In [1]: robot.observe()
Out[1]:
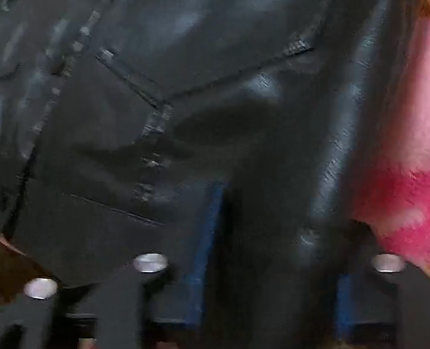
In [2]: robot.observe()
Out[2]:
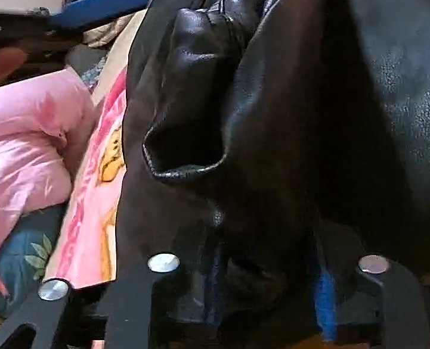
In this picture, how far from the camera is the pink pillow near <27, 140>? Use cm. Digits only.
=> 88.6
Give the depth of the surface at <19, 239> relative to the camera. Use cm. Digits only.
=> 79.9
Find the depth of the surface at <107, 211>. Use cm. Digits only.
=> 54.8
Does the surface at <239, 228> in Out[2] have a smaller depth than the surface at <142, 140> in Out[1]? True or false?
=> True
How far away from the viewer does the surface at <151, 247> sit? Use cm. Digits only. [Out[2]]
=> 13.2
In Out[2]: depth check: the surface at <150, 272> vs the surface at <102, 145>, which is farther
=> surface at <102, 145>
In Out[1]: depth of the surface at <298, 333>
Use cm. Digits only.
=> 8.7
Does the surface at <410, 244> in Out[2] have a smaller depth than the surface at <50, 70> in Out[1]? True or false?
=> True
